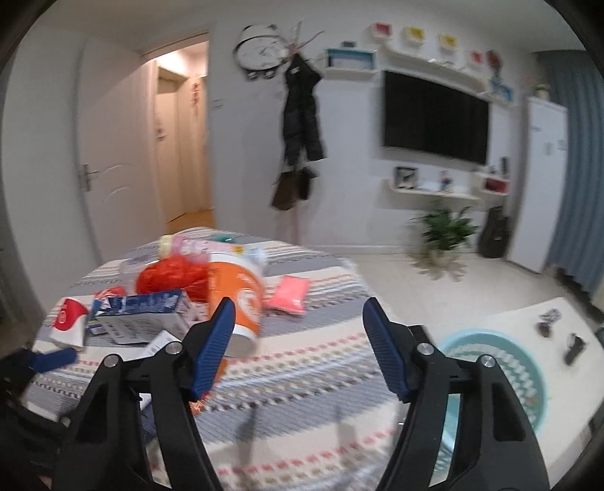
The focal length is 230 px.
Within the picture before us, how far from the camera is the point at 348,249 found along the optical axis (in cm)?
198.3

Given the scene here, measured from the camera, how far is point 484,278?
152.9 cm

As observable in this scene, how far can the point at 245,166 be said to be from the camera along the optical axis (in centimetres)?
172.9

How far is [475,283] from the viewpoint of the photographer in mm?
1495

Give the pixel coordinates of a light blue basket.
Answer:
[529, 382]

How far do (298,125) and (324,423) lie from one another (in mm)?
1312

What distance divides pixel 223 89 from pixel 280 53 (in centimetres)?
53.3

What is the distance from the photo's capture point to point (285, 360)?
0.24 meters

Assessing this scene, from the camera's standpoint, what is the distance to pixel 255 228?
195.4 cm

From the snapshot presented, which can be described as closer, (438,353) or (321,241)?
(438,353)

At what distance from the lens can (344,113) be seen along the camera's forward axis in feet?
4.99

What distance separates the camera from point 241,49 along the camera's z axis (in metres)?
1.27

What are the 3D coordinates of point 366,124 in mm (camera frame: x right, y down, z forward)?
(494, -924, 1548)

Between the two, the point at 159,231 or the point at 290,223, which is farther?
the point at 159,231

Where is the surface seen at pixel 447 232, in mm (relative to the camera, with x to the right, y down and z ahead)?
(1105, -98, 1515)

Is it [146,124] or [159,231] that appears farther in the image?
[159,231]

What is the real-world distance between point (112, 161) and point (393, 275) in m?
2.44

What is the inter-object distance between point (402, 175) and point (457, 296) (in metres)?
1.03
